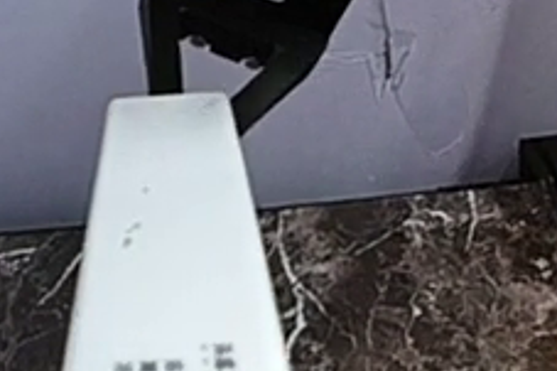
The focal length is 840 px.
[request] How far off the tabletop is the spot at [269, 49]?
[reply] It's 28.9 centimeters up.
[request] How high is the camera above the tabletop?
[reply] The camera is at 38.8 centimeters.
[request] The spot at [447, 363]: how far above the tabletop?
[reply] Its height is 0.0 centimeters.
